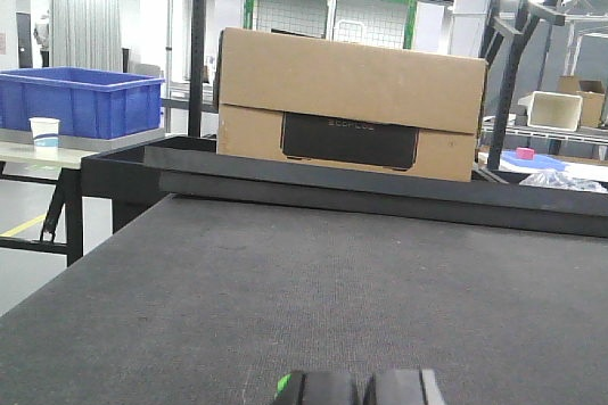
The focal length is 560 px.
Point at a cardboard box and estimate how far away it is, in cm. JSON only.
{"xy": [348, 102], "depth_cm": 94.2}
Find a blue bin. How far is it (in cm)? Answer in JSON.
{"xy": [79, 100], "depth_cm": 136.9}
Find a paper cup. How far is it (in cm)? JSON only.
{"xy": [46, 131], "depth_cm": 131.5}
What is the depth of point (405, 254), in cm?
77.8
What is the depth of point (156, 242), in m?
0.723
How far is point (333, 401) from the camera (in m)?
0.097
